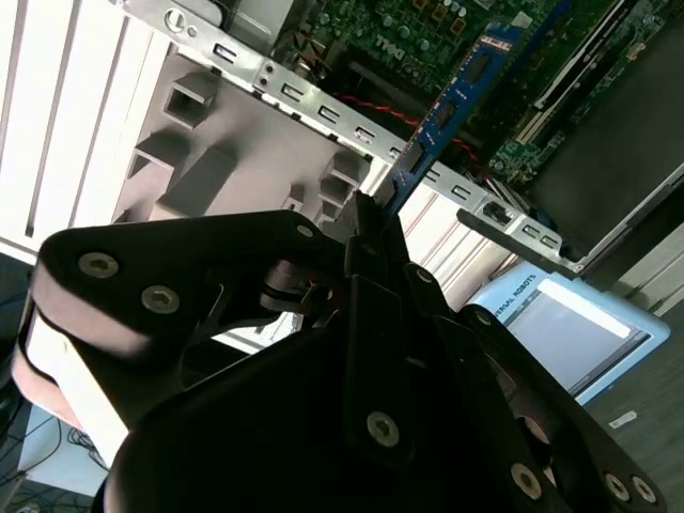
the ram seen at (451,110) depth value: 14 cm
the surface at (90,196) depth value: 44 cm
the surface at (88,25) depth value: 35 cm
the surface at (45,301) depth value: 7 cm
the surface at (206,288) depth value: 9 cm
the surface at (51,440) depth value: 174 cm
